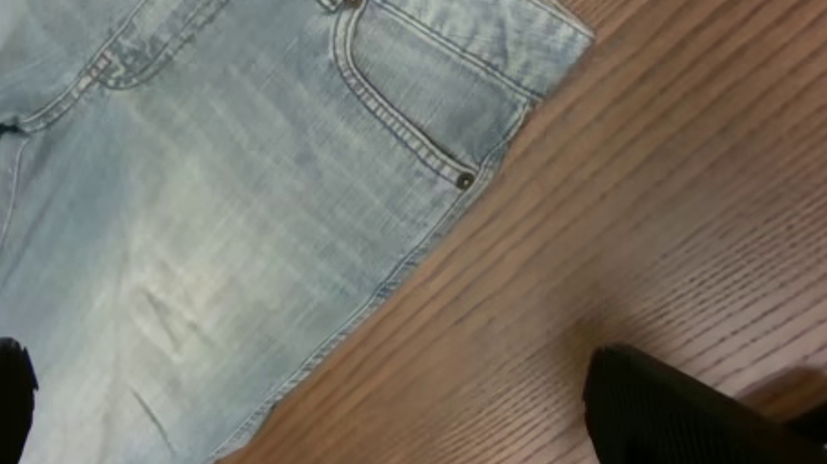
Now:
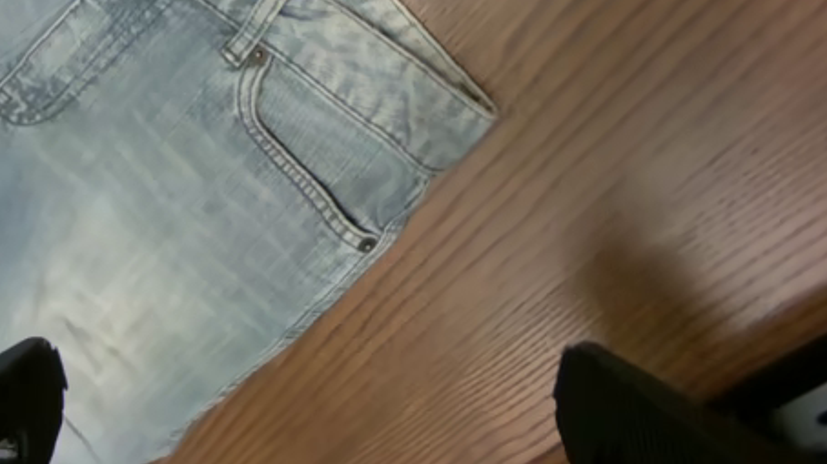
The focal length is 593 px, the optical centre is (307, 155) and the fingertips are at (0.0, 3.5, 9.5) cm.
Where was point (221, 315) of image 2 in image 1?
[308, 277]
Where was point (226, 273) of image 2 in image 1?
[317, 227]
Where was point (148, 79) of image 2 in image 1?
[244, 31]
